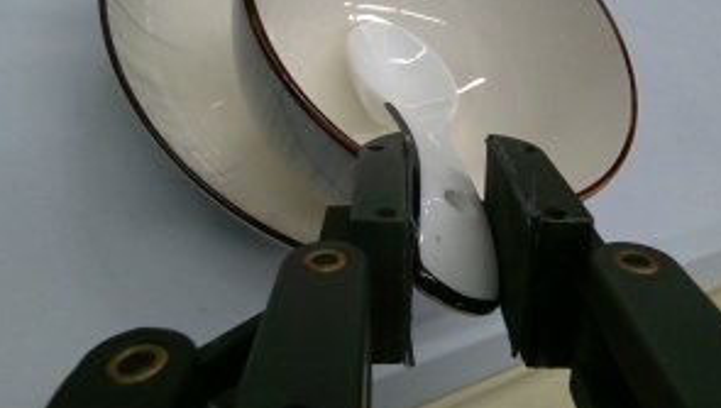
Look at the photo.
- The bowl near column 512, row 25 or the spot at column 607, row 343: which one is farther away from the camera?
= bowl near column 512, row 25
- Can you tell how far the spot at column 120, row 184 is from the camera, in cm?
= 16.1
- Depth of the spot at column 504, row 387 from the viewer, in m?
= 0.172
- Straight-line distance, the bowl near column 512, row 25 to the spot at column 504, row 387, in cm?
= 11.9
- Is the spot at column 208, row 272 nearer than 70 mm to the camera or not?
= No
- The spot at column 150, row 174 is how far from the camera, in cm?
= 16.5
